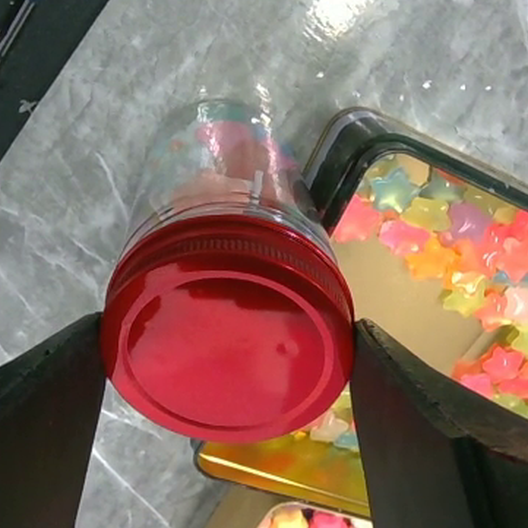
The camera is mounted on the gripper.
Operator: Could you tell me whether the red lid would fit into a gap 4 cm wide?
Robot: No.
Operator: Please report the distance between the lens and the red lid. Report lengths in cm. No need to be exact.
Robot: 14 cm.
